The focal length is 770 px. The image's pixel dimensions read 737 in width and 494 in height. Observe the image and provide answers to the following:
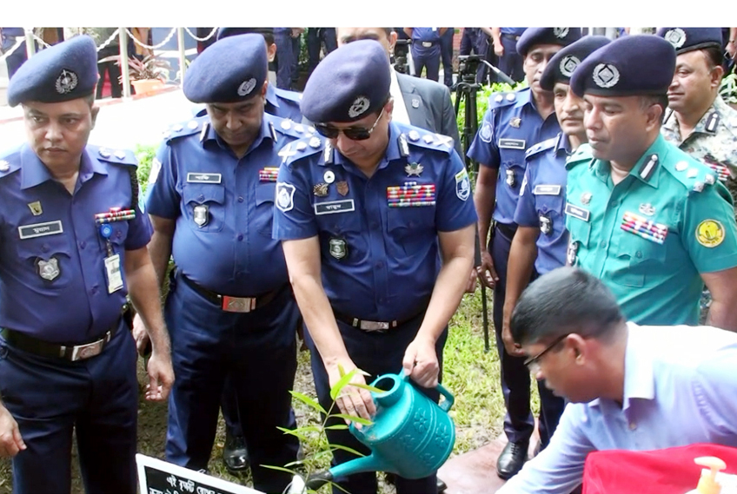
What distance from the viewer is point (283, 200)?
258 cm

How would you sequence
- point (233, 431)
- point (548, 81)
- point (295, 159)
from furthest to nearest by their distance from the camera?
point (233, 431)
point (548, 81)
point (295, 159)

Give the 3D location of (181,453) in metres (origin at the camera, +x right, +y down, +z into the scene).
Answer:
(-0.74, 0.82, 3.03)

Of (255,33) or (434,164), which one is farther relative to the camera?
(255,33)

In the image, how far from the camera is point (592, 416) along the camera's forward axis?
1.88 m

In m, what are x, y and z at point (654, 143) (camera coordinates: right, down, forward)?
(0.90, -0.32, 2.41)

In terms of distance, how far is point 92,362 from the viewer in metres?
2.53

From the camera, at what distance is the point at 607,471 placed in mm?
1498

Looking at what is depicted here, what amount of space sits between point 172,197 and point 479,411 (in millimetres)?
2070

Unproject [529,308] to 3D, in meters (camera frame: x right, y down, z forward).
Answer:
(0.37, 0.14, 1.78)

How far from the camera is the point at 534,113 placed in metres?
3.41

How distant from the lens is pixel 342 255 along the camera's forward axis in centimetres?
264

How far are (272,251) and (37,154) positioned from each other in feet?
2.94

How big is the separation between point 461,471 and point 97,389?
1.78 metres

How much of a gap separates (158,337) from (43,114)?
34.9 inches

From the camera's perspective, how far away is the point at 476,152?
3598 mm

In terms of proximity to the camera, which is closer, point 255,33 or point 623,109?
point 623,109

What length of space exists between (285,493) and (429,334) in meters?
0.91

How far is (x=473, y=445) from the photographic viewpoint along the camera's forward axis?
12.6 ft

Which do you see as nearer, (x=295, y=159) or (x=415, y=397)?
(x=415, y=397)

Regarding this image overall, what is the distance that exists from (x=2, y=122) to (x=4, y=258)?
9.96 ft

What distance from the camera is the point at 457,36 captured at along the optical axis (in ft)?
32.5

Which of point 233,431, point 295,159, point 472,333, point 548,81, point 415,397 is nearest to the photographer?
point 415,397
